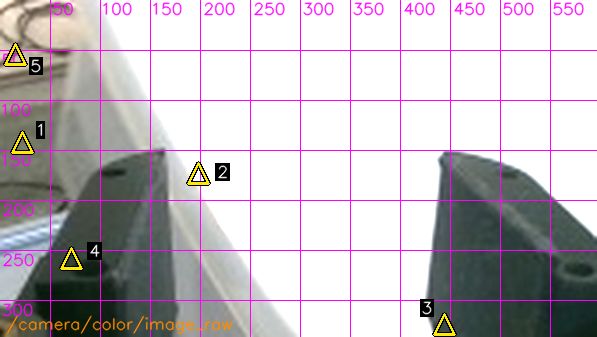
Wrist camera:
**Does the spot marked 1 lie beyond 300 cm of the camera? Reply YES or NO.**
NO

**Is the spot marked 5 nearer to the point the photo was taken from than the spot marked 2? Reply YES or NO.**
NO

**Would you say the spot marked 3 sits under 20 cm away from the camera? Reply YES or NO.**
YES

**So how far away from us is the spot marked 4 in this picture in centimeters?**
I'd say 8.2 cm.

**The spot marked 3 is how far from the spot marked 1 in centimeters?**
163.4 cm

